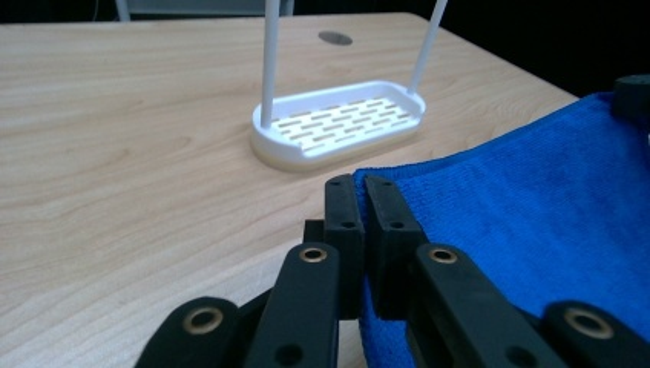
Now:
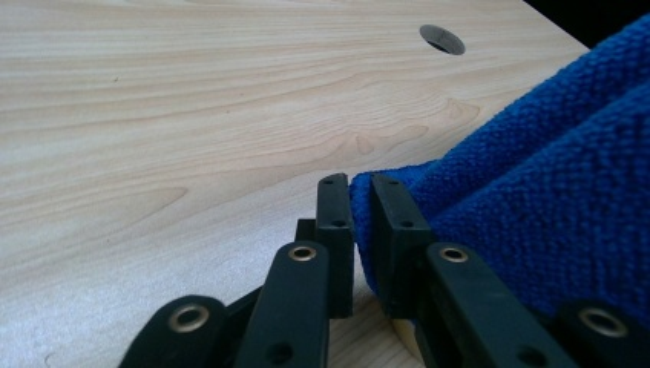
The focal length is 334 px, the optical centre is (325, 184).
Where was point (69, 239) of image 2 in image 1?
[80, 116]
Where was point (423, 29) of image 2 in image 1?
[322, 34]
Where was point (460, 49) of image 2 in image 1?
[348, 42]
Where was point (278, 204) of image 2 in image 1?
[196, 107]
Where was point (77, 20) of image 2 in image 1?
[85, 37]
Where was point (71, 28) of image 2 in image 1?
[82, 40]
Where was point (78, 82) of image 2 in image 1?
[86, 61]
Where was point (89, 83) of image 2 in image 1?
[92, 62]
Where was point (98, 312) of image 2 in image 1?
[94, 139]
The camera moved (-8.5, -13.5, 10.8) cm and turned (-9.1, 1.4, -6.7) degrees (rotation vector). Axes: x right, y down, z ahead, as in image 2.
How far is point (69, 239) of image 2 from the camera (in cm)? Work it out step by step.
In image 1: (80, 116)
Lens distortion: small
Without the rotation = (80, 116) rotated by (9.1, -1.4, 6.7) degrees = (67, 25)
Disparity in y = 25 - 239 = -214 px
Pixels from centre = 25 - 184 = -159 px
Depth = (focal length · move down - pixels from centre · move ahead) / disparity = (334 · (-13.5) - (-159) · 10.8) / (-214) = (-4509 - (-1717.2)) / (-214) = -2791.8 / (-214) = 13.0 cm
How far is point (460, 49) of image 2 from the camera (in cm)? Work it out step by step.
In image 1: (348, 42)
Lens distortion: small
Without the rotation = (348, 42) rotated by (9.1, -1.4, 6.7) degrees = (362, -22)
Disparity in x = 362 - 460 = -98 px
Pixels from centre = 362 - 325 = 37 px
Depth = (focal length · move right - pixels from centre · move ahead) / disparity = (334 · (-8.5) - 37 · 10.8) / (-98) = (-2839 - 399.6) / (-98) = -3238.6 / (-98) = 33.0 cm
